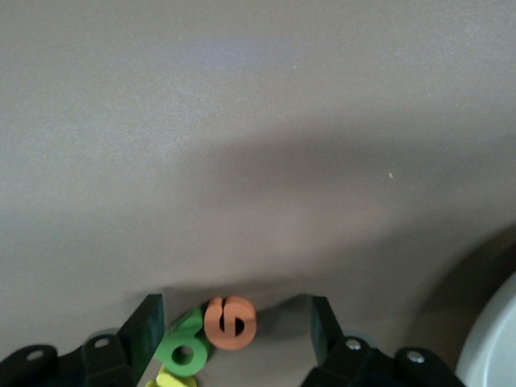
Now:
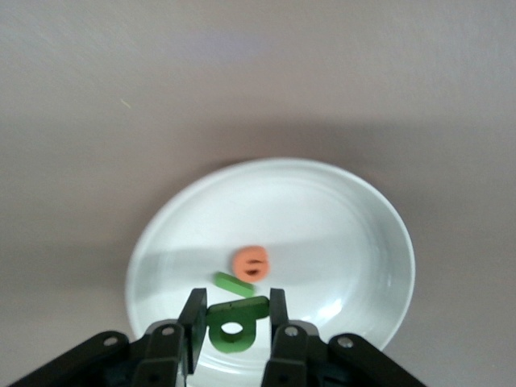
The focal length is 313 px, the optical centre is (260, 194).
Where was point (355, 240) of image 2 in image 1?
out of view
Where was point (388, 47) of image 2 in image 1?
out of view
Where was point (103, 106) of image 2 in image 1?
[362, 185]
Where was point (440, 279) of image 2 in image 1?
out of view
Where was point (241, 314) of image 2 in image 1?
moved
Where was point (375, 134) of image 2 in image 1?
out of view
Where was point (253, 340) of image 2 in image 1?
moved
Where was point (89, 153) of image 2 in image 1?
[348, 248]
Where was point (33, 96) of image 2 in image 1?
[278, 194]
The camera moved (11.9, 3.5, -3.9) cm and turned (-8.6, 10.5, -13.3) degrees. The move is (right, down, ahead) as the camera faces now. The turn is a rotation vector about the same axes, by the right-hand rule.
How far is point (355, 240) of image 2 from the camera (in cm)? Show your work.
In image 1: out of view, so can't triangulate
Estimated depth ≈ 22.7 cm
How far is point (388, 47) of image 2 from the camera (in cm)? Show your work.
In image 1: out of view, so can't triangulate
Estimated depth ≈ 19.4 cm
